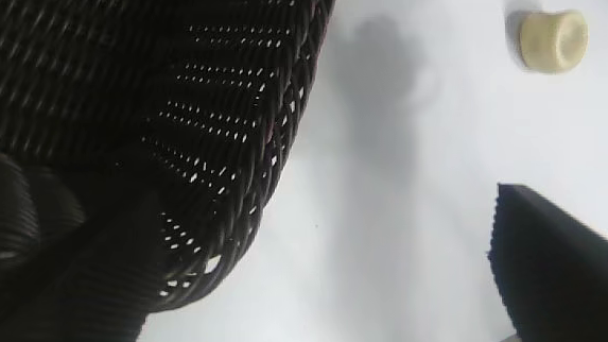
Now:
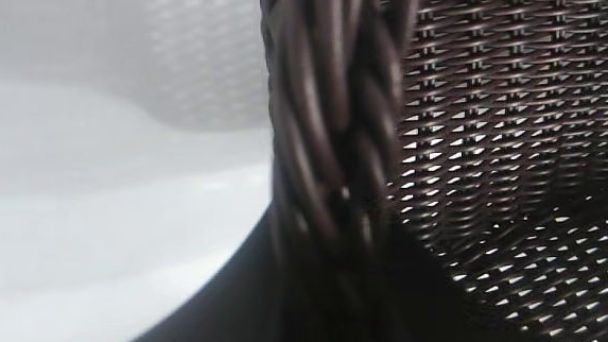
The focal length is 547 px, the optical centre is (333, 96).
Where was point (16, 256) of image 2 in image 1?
out of view
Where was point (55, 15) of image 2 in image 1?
out of view
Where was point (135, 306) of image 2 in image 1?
out of view
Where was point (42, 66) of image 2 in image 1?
out of view
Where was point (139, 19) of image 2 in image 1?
out of view
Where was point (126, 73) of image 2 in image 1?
out of view
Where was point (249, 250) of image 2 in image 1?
on the gripper
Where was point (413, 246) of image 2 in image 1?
on the gripper
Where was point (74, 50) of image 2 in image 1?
out of view
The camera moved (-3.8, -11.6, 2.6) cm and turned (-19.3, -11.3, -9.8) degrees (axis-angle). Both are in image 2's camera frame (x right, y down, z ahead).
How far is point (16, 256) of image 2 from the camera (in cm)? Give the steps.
Same point in image 1: out of view, so can't triangulate
Depth by eye: about 23.2 cm
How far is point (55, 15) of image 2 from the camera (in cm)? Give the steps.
Same point in image 1: out of view, so can't triangulate
Depth by eye: about 21.3 cm
